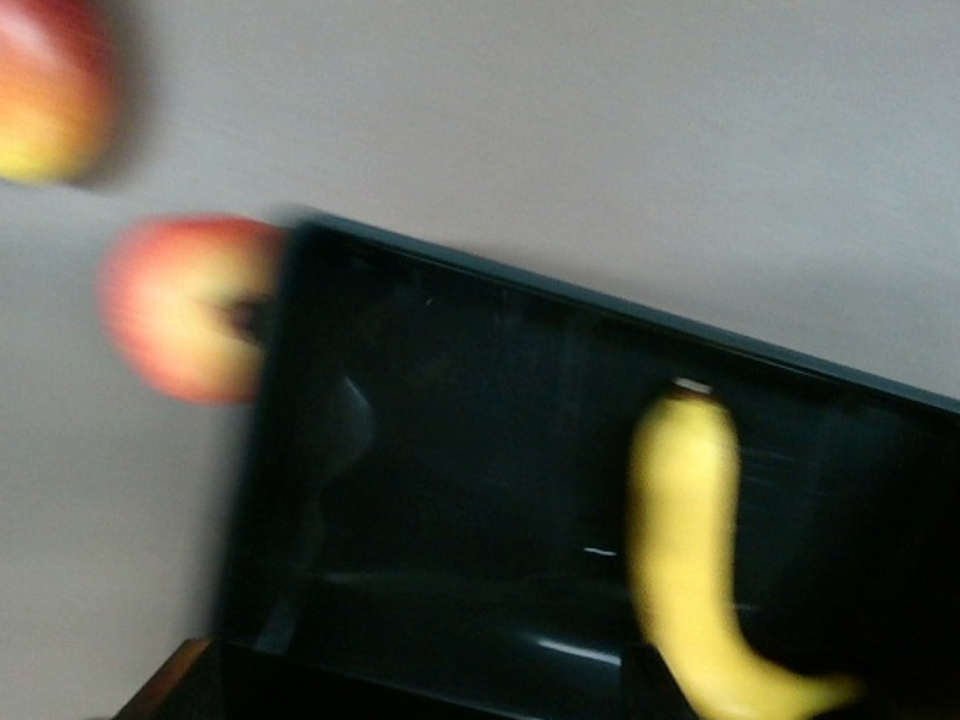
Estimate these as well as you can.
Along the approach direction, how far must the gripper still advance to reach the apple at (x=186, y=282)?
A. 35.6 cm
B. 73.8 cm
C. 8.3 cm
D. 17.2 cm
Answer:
C.
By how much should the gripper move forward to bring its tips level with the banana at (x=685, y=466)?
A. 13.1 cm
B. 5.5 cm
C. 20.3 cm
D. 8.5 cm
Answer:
A.
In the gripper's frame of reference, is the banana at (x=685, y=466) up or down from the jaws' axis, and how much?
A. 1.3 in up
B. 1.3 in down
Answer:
A.
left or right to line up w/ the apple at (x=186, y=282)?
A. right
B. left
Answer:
B.
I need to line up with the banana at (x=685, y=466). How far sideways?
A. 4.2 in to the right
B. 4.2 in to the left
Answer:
A.
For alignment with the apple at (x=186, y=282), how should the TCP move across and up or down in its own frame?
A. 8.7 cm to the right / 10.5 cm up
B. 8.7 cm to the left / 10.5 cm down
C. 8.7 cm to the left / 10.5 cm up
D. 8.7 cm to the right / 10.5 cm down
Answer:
C.
